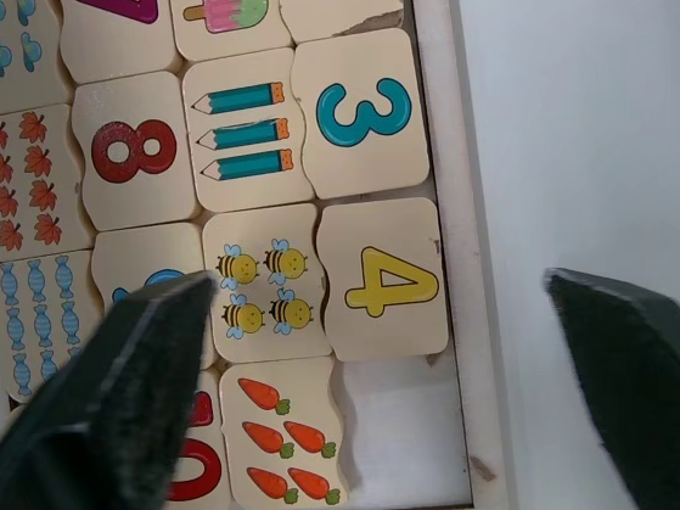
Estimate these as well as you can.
1. Can you tell how far the puzzle board at (442, 149) is from the camera? Roughly is fine.
roughly 4 in
2. What's the distance from my viewpoint to the spot at pixel (270, 335)? Roughly is fine.
roughly 4 in
3. How much distance separates the camera from the spot at pixel (629, 82)? Roughly is fine.
roughly 4 in
4. Along the viewing direction, how far away is the spot at pixel (534, 290)? Roughly is fine.
roughly 4 in
5. The spot at pixel (77, 340) is how far from the camera? Roughly is fine.
roughly 5 in
6. Report the depth value at the spot at pixel (189, 179). Roughly is fine.
roughly 4 in
7. How far is the spot at pixel (277, 104) from where the picture was taken? Roughly is fine.
roughly 4 in
